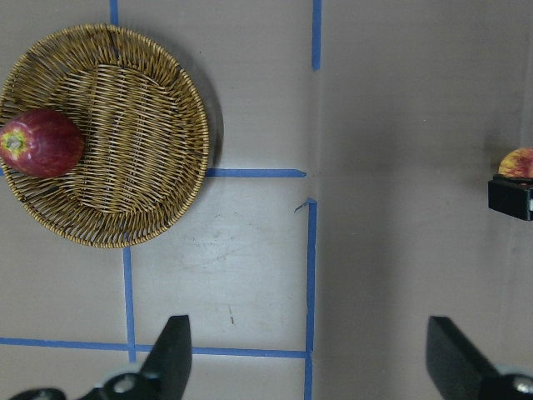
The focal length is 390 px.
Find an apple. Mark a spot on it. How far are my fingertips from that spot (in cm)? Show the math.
Where the fingertips would meet: at (301, 294), depth: about 15.9 cm
Apple: at (42, 142), depth: about 40.6 cm
Ahead = object depth - fingertip depth = 40.6 - 15.9 = 24.7 cm
Right of the fingertips: about -25.4 cm
Down from the fingertips: about -9.9 cm
Total distance = sqrt(ahead^2 + right^2 + down^2) = sqrt(24.7^2 + (-25.4)^2 + (-9.9)^2) = 36.8 cm
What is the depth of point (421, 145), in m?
0.456
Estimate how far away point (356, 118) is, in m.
0.456
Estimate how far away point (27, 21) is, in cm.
46.0
